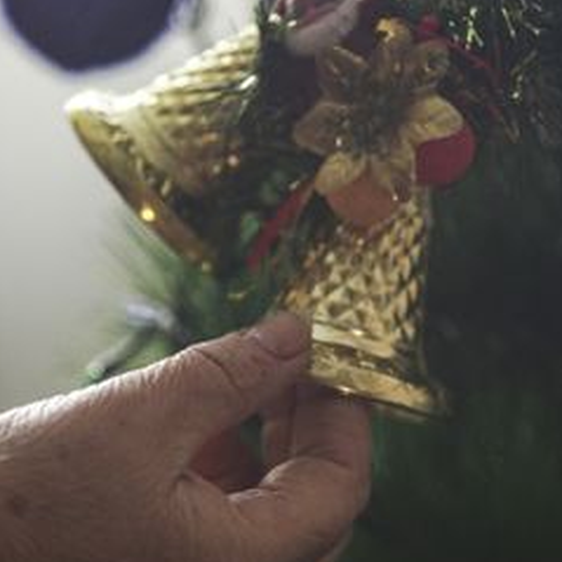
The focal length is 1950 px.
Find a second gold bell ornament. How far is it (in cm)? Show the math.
Pixel: (175, 144)
Edges: (163, 238), (191, 59)
Size in pixels = √((191 − 163)² + (238 − 59)²) = 181 px
Physical size ≈ 5.6 cm
Distance from the camera = focal length × physical size / size in pixels = 1950 × 5.6 / 181 = 60.3 cm
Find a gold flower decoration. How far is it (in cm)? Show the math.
Pixel: (377, 111)
Edges: (323, 193), (429, 41)
Size in pixels = √((429 − 323)² + (193 − 41)²) = 185 px
Physical size ≈ 5.6 cm
Distance from the camera = focal length × physical size / size in pixels = 1950 × 5.6 / 185 = 59.0 cm
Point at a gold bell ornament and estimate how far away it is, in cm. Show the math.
Pixel: (377, 217)
Edges: (368, 396), (386, 19)
Size in pixels = √((386 − 368)² + (396 − 19)²) = 377 px
Physical size ≈ 11.4 cm
Distance from the camera = focal length × physical size / size in pixels = 1950 × 11.4 / 377 = 59.0 cm
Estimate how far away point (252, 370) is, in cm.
58.7
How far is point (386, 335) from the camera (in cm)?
60.1
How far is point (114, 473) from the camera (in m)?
0.57
